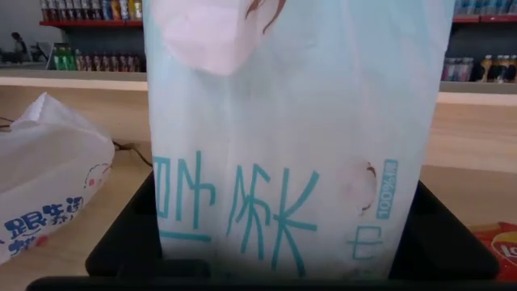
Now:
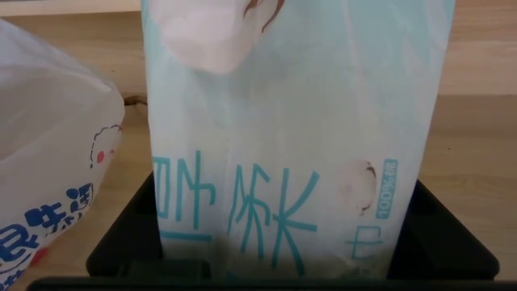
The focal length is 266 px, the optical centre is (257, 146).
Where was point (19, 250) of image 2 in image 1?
[36, 225]
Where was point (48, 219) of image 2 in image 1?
[54, 211]
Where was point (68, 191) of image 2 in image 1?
[67, 198]
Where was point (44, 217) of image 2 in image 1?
[52, 210]
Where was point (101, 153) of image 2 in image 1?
[92, 180]
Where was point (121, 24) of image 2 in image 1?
[128, 96]
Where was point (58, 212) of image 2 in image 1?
[60, 209]
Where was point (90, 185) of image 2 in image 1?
[81, 198]
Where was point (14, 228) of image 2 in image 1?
[36, 212]
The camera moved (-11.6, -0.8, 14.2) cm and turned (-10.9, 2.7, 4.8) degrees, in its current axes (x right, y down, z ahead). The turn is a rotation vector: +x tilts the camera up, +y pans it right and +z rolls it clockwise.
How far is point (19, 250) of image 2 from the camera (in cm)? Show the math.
Same point in image 1: (36, 225)
Lens distortion: small
With the camera's turn undone = (36, 225) rotated by (10.9, -2.7, -4.8) degrees = (30, 193)
Disparity in y = 193 - 250 = -57 px
Pixels from centre = 193 - 146 = 47 px
Depth = (focal length · move down - pixels from centre · move ahead) / disparity = (266 · (-0.8) - 47 · 14.2) / (-57) = (-212.8 - 667.4) / (-57) = -880.2 / (-57) = 15.4 cm
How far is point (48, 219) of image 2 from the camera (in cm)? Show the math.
Same point in image 1: (54, 211)
Lens distortion: small
With the camera's turn undone = (54, 211) rotated by (10.9, -2.7, -4.8) degrees = (45, 178)
Disparity in y = 178 - 219 = -41 px
Pixels from centre = 178 - 146 = 32 px
Depth = (focal length · move down - pixels from centre · move ahead) / disparity = (266 · (-0.8) - 32 · 14.2) / (-41) = (-212.8 - 454.4) / (-41) = -667.2 / (-41) = 16.3 cm
